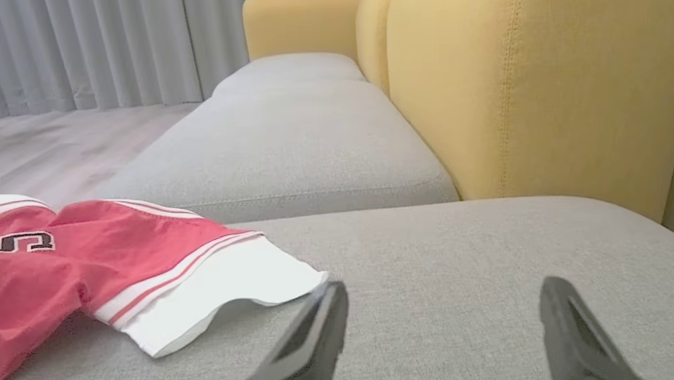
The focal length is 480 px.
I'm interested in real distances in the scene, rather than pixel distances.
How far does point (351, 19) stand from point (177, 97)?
165.0 cm

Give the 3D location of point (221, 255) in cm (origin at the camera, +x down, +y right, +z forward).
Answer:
(5.5, -9.3, 42.0)

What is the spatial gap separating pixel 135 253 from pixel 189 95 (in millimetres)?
3709

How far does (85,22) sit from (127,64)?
34.5cm

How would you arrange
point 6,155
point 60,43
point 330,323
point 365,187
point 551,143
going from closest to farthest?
point 330,323 → point 551,143 → point 365,187 → point 6,155 → point 60,43

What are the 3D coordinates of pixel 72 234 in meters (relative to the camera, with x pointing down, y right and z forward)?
(0.036, -0.200, 0.410)

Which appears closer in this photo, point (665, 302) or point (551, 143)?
point (665, 302)

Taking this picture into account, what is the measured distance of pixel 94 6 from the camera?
12.313ft

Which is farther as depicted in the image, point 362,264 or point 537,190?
point 537,190

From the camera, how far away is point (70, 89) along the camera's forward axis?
12.916 feet

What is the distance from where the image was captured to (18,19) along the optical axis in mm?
3815

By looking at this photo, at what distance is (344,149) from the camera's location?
0.833 meters

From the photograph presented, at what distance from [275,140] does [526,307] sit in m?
0.644

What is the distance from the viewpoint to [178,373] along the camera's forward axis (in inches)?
11.44

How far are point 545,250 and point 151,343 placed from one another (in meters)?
0.309

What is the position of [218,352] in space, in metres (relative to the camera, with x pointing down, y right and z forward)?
(0.100, -0.073, 0.305)

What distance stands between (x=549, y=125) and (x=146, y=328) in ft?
1.785

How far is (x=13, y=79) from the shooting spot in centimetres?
391.7

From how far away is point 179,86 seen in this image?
392.8 centimetres

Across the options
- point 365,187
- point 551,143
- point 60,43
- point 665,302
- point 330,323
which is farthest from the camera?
point 60,43

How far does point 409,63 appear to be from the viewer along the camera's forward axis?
126.0cm

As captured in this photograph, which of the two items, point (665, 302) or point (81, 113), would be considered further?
point (81, 113)

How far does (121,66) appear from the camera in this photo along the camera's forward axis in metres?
3.882
